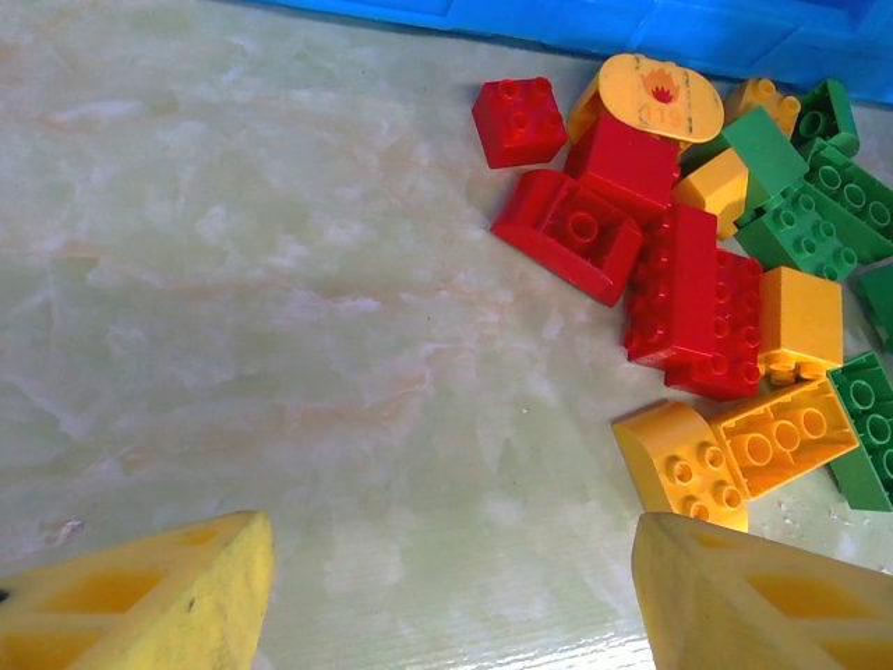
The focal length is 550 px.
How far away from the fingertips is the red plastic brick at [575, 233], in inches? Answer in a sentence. That's about 6.5 in.
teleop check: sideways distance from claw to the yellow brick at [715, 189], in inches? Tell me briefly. About 4.4 in right.
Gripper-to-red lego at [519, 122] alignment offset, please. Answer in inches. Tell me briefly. 1.0 in right and 1.5 in up, then it's aligned.
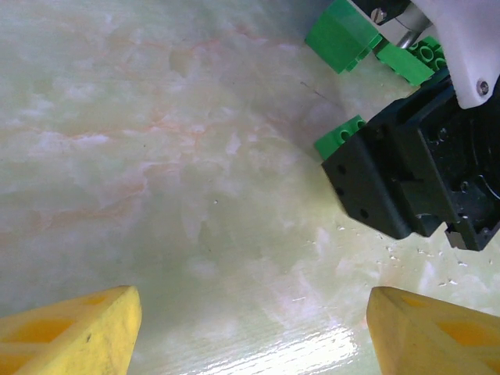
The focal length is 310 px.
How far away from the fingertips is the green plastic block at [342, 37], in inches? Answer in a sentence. That's about 7.5 in.
